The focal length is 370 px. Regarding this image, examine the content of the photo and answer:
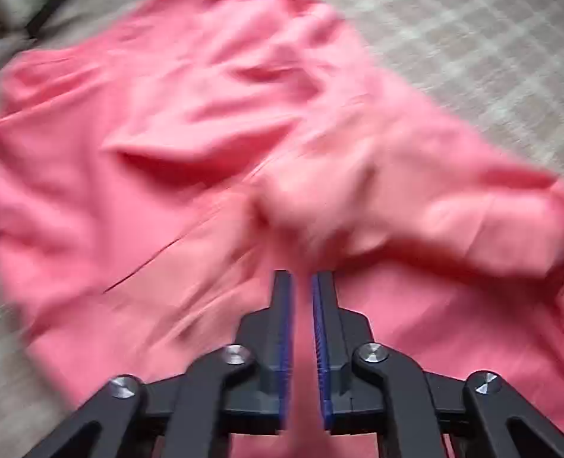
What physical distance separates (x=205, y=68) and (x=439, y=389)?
0.600ft

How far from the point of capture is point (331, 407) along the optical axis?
6.7cm

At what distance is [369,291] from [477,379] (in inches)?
2.89

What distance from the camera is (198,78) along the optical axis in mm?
179

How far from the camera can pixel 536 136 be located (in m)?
0.17

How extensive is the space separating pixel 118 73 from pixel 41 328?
0.14m

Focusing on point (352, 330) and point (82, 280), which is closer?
point (352, 330)

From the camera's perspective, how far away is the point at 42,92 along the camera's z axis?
174 millimetres

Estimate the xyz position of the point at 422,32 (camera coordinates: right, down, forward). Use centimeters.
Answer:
(9.1, -12.5, 19.8)

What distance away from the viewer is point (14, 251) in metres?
0.15

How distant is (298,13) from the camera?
19.6cm

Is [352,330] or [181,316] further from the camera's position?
[181,316]

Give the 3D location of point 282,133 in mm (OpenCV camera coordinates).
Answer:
(0, -44, 164)

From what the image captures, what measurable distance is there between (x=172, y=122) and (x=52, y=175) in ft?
0.23

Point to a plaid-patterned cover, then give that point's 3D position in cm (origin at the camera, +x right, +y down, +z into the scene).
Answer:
(456,9), at (12.8, -15.8, 20.9)

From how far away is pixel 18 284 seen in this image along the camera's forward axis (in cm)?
14.1

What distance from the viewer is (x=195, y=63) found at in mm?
183

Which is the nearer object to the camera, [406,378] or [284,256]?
[406,378]

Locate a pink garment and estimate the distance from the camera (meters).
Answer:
(248,151), 0.162 meters
